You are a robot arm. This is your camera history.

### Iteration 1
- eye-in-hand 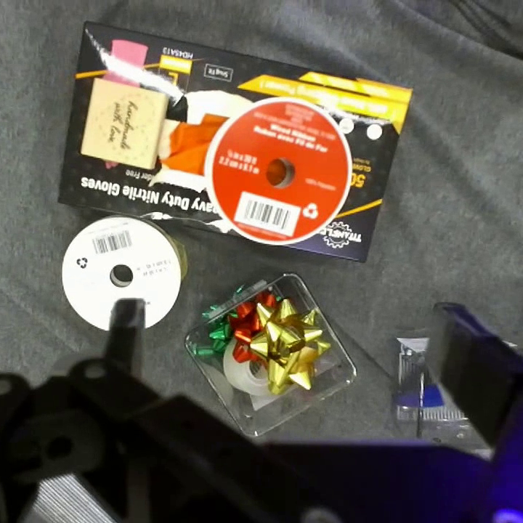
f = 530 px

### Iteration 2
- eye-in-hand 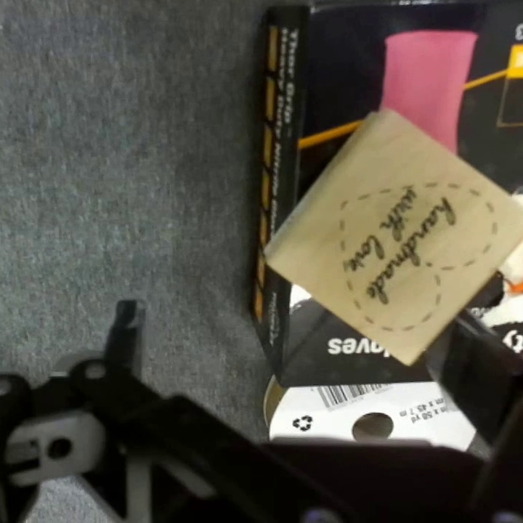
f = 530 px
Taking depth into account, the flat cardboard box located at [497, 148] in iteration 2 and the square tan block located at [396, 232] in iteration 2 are 4.3 centimetres apart.
